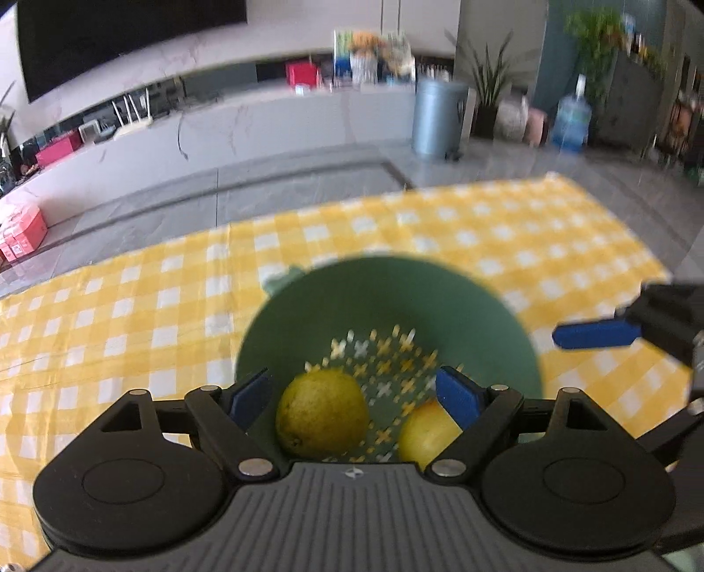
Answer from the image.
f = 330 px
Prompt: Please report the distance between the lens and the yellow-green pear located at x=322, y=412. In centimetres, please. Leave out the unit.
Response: 18.9

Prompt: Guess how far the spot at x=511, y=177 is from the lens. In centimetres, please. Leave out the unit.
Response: 143.3

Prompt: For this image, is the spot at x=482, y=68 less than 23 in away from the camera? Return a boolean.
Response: False

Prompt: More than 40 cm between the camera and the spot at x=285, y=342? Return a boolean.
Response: False

